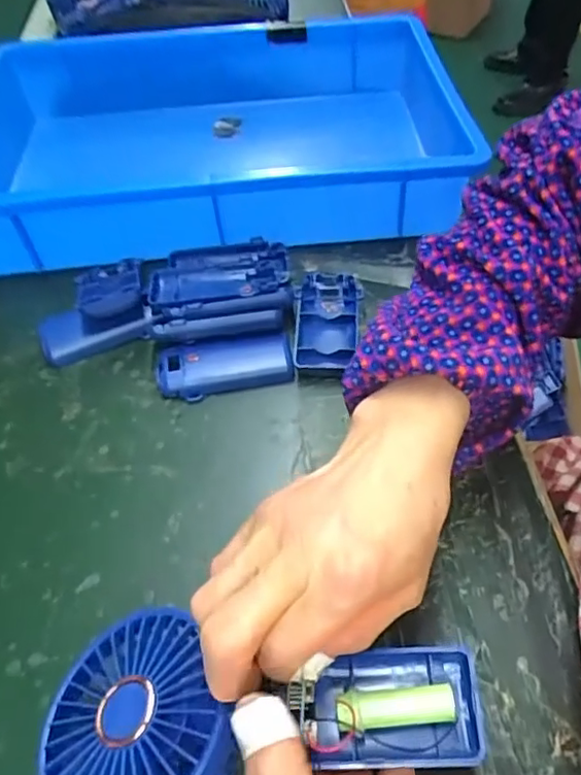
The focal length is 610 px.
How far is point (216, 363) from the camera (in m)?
0.42
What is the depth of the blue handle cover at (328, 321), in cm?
46.7
